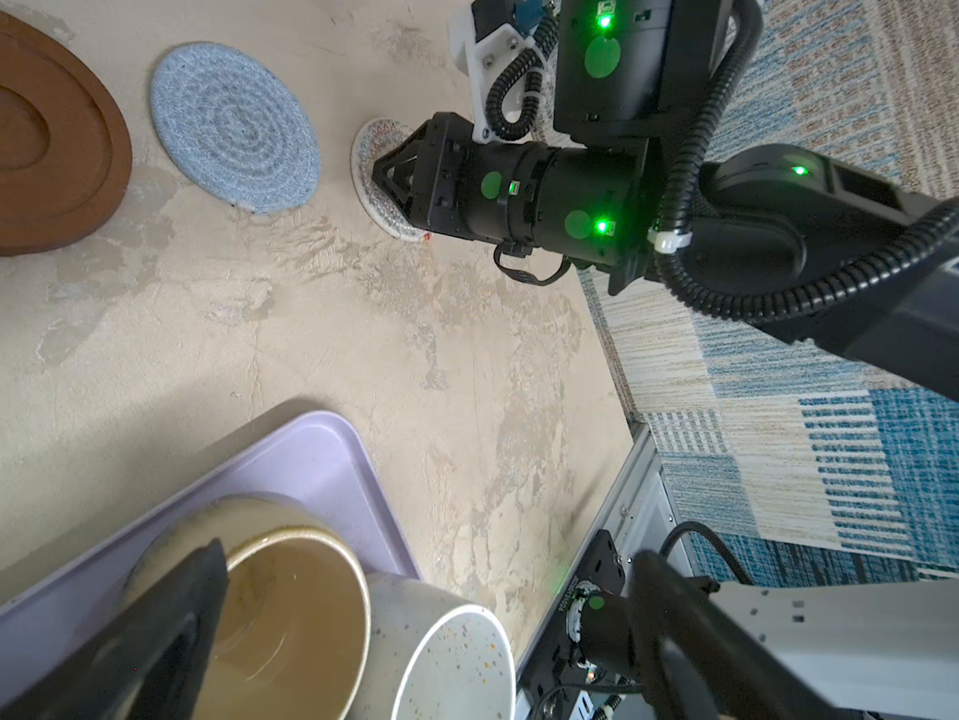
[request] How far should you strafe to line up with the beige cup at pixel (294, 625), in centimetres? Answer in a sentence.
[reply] The lateral move that lines the hand up with the beige cup at pixel (294, 625) is 6.4 cm left.
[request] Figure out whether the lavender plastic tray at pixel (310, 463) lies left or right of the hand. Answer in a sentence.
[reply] Horizontally, the lavender plastic tray at pixel (310, 463) is offset from the gripper to the left.
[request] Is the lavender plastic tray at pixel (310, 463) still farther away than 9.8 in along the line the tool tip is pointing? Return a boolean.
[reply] false
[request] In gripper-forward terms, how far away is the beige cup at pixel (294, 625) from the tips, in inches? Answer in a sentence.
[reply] Along the tool axis, the beige cup at pixel (294, 625) sits beyond the tool tip by 2.5 in.
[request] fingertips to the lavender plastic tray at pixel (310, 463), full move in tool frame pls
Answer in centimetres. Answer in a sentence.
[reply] The hand-frame displacement from the fingertips to the lavender plastic tray at pixel (310, 463) is 7.3 cm left, 10.4 cm down and 14.8 cm forward.
